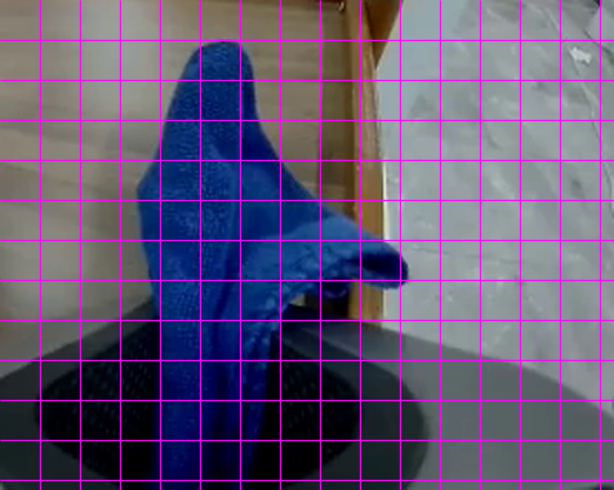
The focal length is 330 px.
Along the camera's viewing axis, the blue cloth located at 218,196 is 4 inches out.
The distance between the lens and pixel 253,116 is 4 inches.
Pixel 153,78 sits 6 inches from the camera.
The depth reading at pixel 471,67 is 53 inches.
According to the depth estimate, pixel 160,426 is 4 inches from the camera.
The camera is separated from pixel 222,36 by 7 inches.
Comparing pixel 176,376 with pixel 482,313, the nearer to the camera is pixel 176,376.
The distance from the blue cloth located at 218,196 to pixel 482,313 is 39 inches.
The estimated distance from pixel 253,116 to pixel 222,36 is 4 inches.
